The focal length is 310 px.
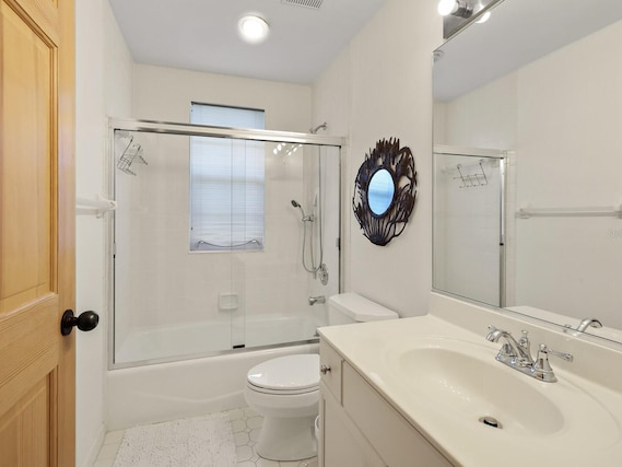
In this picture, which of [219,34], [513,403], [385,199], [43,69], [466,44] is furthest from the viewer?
[219,34]

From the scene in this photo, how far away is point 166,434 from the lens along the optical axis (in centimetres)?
170

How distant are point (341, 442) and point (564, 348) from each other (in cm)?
72

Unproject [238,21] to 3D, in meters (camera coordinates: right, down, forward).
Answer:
(-0.48, -1.38, 1.98)

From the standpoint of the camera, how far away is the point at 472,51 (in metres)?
1.25

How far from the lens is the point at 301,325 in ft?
8.17

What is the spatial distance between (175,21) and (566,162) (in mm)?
2259

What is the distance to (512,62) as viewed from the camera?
3.57 feet

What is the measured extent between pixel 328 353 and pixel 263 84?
101 inches

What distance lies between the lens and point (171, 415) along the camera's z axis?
1818mm

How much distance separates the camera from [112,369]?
69.2 inches

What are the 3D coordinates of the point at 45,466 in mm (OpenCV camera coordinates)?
(-603, 527, 668)

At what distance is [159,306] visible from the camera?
90.5 inches

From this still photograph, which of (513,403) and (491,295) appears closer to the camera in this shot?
(513,403)

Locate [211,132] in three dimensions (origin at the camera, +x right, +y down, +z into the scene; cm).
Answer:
(-70, -71, 212)

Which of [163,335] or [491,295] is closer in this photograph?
[491,295]

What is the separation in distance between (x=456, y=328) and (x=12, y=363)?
1.32 m

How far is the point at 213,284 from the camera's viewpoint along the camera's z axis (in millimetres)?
2424

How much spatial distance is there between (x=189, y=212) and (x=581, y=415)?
2.36 m

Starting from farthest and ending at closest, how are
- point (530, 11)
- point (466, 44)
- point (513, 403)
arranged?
1. point (466, 44)
2. point (530, 11)
3. point (513, 403)

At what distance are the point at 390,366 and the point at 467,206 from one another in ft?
2.49

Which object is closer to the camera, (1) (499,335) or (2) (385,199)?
(1) (499,335)

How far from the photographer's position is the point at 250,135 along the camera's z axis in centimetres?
218
